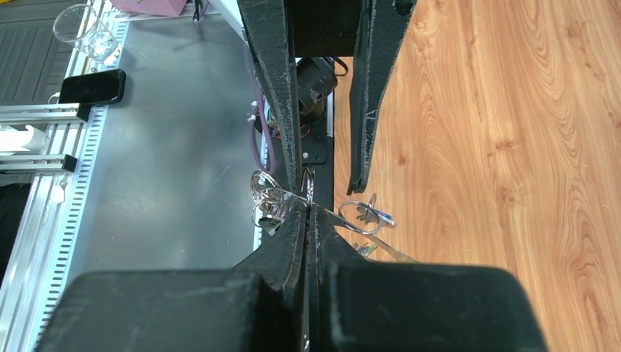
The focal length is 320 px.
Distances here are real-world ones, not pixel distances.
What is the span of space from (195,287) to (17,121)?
0.865m

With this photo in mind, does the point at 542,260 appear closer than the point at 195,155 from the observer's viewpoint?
Yes

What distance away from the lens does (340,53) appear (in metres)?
0.174

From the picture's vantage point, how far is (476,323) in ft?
0.100

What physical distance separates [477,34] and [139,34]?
709 millimetres

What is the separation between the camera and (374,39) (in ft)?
0.388

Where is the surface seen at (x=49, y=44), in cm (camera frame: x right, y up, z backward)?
(-162.2, 81.5, -195.6)

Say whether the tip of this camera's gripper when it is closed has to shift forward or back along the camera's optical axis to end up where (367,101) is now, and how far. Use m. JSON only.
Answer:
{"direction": "back", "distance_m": 0.023}

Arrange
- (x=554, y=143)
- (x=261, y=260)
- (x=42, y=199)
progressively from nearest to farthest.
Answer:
(x=261, y=260) < (x=554, y=143) < (x=42, y=199)

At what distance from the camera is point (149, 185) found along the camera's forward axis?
22.98 inches

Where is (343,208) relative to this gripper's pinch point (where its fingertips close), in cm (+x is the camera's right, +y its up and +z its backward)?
(6.5, -3.9, -37.2)

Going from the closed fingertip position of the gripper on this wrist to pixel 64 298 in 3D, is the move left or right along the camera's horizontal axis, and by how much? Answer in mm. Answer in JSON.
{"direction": "left", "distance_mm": 20}

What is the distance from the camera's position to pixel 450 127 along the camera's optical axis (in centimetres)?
53.9

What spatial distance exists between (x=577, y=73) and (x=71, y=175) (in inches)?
37.38

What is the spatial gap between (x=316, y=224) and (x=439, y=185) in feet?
1.480

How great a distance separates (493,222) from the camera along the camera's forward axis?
1.586 ft

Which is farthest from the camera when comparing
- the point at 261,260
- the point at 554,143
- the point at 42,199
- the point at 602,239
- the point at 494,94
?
the point at 42,199

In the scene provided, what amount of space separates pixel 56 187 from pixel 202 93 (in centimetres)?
33.7

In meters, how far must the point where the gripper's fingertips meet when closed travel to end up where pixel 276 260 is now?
0.068

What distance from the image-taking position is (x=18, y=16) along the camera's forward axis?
207.0cm

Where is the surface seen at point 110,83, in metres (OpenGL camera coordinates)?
(-0.411, 0.190, -0.652)

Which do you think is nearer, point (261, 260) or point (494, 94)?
point (261, 260)

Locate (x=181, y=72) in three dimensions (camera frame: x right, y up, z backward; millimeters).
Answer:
(-261, 210, -652)

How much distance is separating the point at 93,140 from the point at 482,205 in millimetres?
733

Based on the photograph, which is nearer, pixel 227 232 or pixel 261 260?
pixel 261 260

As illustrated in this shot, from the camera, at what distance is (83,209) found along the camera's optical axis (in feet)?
1.930

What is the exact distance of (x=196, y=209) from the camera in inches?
21.89
